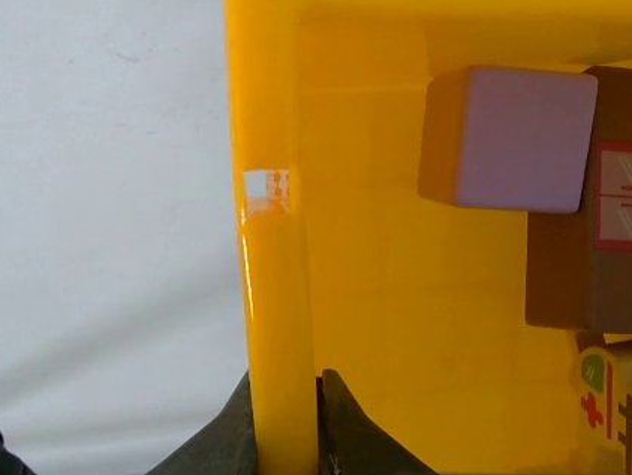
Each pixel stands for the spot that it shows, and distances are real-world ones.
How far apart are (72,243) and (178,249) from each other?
127 millimetres

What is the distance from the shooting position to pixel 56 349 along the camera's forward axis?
2.468ft

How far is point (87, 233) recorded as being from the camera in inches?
27.60

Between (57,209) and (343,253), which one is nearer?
(343,253)

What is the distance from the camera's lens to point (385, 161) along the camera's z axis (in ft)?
0.577

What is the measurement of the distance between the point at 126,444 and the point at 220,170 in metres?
0.431

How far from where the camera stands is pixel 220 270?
74.0 cm

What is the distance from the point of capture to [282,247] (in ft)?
0.314

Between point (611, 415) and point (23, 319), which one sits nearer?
point (611, 415)

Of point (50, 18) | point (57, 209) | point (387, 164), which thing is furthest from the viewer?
point (57, 209)

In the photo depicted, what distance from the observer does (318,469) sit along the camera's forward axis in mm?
96

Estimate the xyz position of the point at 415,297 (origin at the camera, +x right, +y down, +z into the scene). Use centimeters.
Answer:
(3.1, 1.9, 18.3)

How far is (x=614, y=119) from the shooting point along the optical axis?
0.151 metres

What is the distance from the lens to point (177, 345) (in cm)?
77.1

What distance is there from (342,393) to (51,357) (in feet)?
2.428

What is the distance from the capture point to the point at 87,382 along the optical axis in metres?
0.777

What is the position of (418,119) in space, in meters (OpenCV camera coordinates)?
(0.030, -0.034, 0.175)

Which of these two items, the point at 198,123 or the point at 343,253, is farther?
the point at 198,123

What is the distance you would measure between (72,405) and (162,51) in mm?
485

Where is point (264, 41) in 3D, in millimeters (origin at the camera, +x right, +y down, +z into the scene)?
(-8, -31, 95)

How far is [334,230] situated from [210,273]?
0.582m

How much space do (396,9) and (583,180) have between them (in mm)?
81

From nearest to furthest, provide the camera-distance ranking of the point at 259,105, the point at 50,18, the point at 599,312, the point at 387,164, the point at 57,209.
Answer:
the point at 259,105, the point at 599,312, the point at 387,164, the point at 50,18, the point at 57,209
